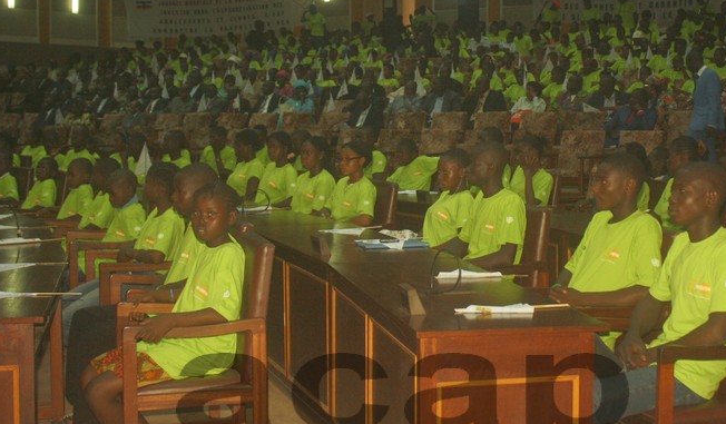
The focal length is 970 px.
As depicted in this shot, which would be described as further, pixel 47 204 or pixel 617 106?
pixel 617 106

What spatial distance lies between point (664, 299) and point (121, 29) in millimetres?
26317

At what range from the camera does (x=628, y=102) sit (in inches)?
438

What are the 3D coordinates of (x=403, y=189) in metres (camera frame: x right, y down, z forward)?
(0.39, -0.22, 9.39)

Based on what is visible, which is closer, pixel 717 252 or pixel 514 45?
pixel 717 252

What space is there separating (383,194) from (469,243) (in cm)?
135

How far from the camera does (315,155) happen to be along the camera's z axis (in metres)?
7.49

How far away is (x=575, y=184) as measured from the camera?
1086 centimetres

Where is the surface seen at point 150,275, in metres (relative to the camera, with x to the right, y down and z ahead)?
(-1.08, 0.32, 4.95)

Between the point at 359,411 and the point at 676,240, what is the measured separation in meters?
1.34

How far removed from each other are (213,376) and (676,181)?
1.80 metres

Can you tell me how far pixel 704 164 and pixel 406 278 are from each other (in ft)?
3.80

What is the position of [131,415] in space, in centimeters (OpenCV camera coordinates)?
(-81, 71, 339)

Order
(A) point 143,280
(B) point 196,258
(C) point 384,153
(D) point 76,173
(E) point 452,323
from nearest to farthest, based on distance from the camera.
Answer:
(E) point 452,323
(B) point 196,258
(A) point 143,280
(D) point 76,173
(C) point 384,153

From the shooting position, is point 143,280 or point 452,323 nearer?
point 452,323

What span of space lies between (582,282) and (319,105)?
11.3 m

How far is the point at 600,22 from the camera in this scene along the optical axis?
1786cm

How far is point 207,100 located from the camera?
16.8 m

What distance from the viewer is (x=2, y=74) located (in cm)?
2292

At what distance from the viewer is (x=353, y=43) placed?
19360mm

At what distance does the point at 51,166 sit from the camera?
8795 mm

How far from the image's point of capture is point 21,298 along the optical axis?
12.1 ft

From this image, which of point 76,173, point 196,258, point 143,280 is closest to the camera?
point 196,258
